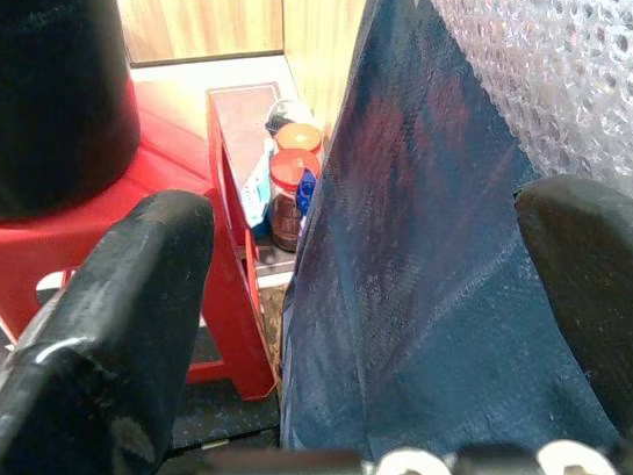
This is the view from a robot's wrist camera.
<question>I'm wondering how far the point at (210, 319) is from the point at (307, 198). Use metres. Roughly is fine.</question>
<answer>Just about 0.37 metres.</answer>
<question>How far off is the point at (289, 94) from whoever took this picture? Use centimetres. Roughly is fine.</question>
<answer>Estimated at 129 centimetres.</answer>
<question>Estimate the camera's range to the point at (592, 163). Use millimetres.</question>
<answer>123 millimetres or so.</answer>
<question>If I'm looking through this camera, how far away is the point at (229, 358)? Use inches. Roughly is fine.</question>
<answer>It's about 26 inches away.</answer>
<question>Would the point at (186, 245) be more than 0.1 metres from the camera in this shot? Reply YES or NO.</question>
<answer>NO</answer>
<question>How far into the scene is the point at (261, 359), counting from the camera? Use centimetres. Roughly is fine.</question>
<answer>Roughly 67 centimetres from the viewpoint.</answer>
